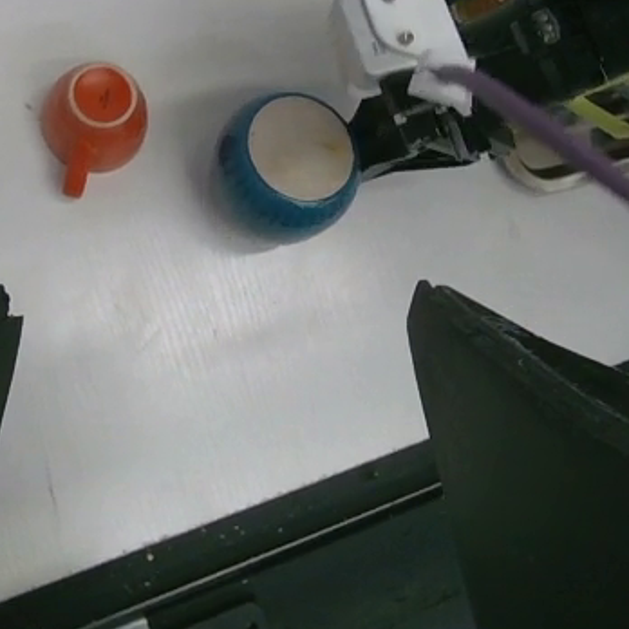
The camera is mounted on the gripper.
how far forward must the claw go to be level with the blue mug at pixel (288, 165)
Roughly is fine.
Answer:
Still 0.19 metres.
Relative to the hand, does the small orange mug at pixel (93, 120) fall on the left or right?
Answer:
From what I can see, left.
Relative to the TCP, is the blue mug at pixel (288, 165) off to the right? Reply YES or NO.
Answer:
YES
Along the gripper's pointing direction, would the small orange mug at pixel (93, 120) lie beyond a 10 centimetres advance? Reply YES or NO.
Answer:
YES
